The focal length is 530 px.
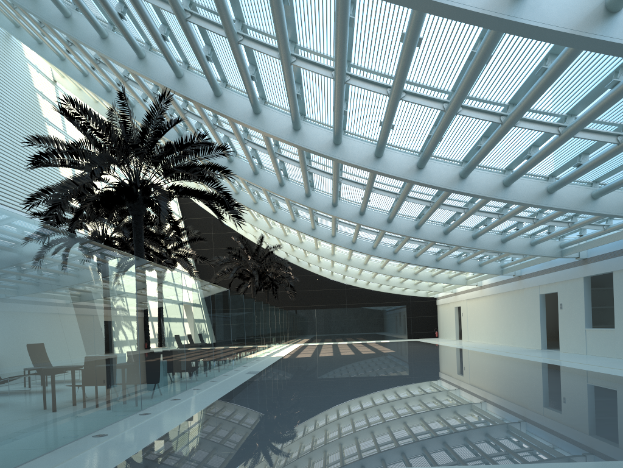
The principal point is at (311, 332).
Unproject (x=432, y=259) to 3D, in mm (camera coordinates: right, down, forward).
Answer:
(5427, -3257, 23717)

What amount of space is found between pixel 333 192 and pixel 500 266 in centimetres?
1090

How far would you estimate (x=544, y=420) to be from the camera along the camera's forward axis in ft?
23.0

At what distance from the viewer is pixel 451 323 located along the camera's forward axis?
3749 centimetres

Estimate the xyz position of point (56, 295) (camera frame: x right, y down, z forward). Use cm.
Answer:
(-307, -45, 638)

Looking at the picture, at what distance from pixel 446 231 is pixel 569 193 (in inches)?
234

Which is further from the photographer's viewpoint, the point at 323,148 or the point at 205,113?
the point at 205,113

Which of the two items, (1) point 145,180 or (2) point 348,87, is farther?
(1) point 145,180

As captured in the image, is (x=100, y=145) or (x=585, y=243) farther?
(x=585, y=243)

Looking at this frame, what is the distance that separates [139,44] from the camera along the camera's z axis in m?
11.9

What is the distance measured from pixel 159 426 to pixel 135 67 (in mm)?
8534

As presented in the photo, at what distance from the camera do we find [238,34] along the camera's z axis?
8.81 meters

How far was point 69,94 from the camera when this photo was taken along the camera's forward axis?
2565cm

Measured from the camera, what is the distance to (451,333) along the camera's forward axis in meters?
37.6

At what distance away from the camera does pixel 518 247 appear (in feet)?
57.7

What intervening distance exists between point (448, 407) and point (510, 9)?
5.40 metres

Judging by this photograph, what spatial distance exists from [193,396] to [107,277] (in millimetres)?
3777

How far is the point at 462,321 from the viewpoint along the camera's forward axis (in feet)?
113

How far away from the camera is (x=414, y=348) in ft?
92.4

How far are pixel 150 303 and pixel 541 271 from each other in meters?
17.0

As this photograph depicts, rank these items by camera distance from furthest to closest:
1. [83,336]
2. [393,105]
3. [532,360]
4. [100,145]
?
1. [532,360]
2. [100,145]
3. [393,105]
4. [83,336]

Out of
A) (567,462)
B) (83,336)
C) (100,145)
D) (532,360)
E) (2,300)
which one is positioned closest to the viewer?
(567,462)

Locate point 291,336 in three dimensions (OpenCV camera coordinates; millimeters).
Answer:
(-1546, 250, 41470)
